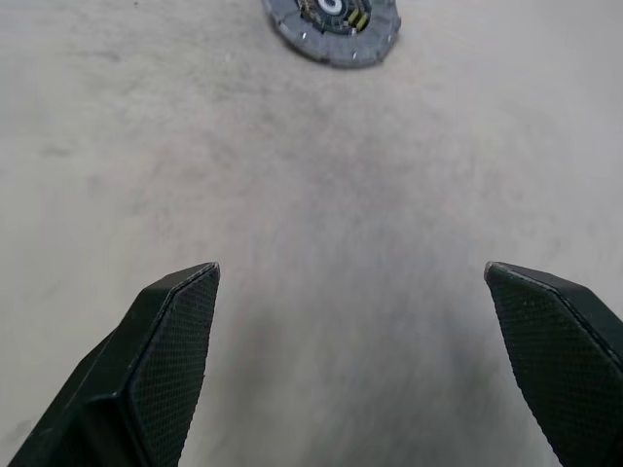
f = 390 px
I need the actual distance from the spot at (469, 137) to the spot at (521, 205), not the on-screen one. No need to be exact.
Around 4cm.
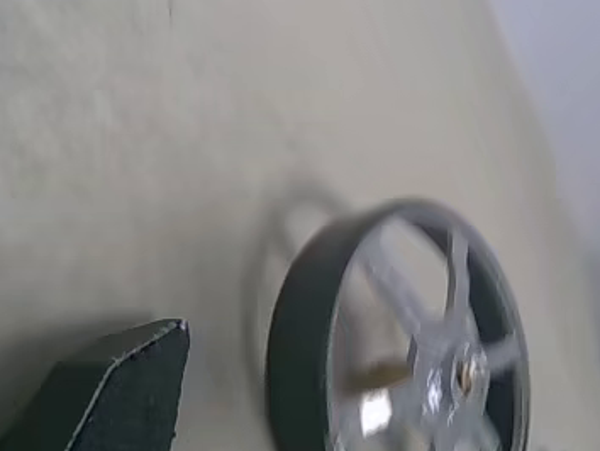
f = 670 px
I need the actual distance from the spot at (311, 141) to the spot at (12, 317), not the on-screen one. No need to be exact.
Around 10cm.
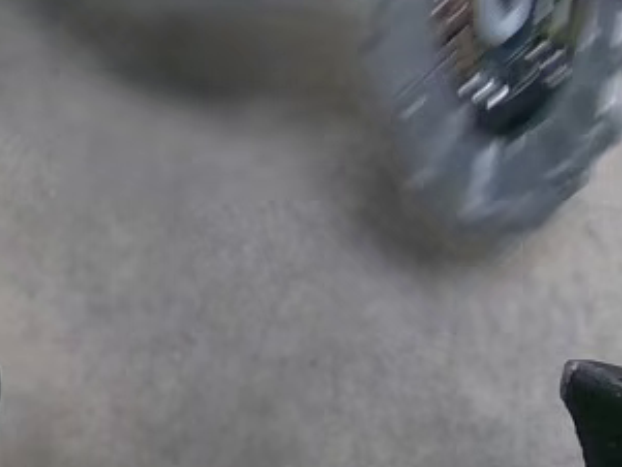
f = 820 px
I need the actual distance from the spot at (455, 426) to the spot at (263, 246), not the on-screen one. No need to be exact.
Around 5cm.
